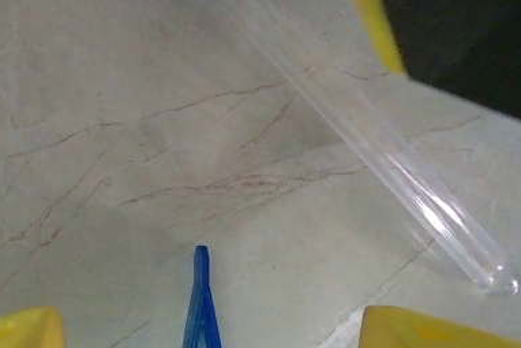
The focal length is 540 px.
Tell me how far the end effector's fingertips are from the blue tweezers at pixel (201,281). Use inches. 2.4 inches
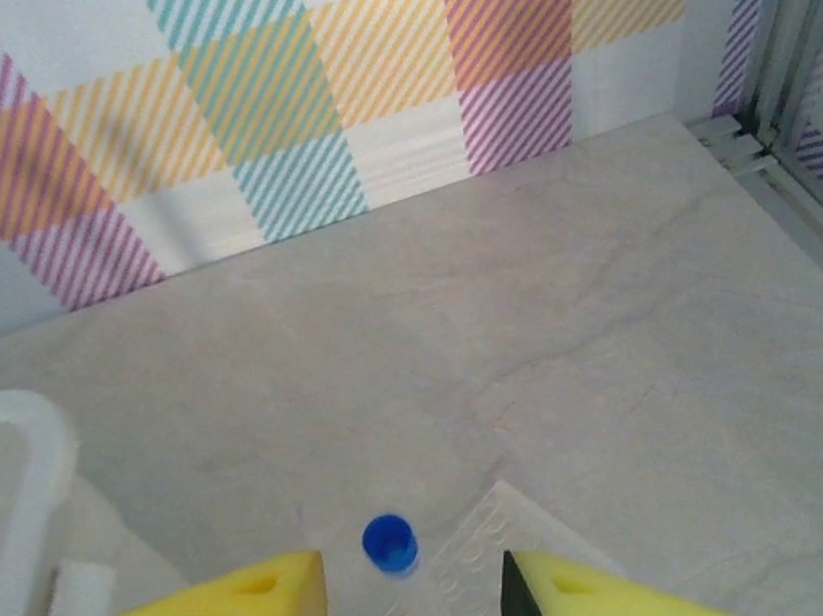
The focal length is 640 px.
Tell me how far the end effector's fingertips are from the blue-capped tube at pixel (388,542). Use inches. 4.2 inches
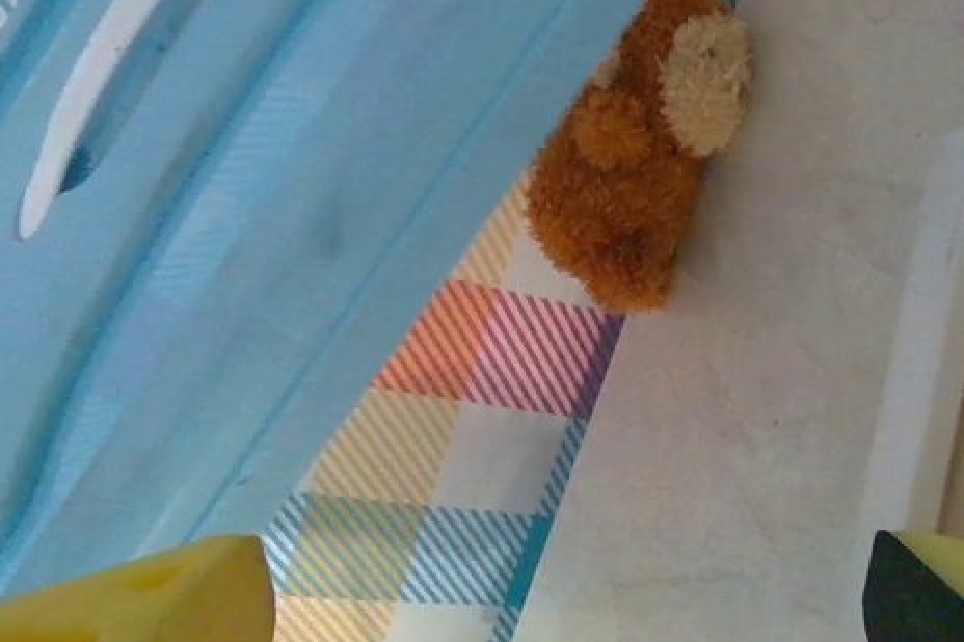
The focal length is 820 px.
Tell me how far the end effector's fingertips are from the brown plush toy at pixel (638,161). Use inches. 14.3 inches
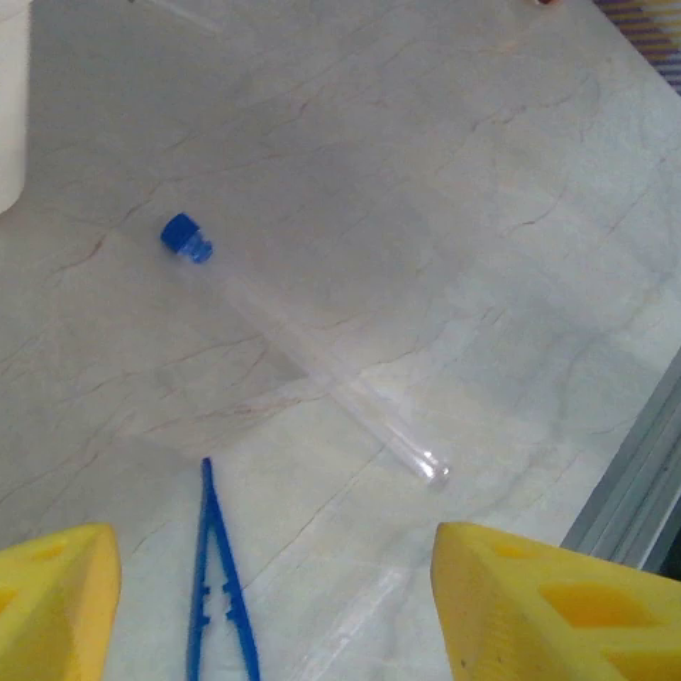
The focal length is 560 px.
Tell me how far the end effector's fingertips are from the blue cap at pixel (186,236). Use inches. 6.5 inches
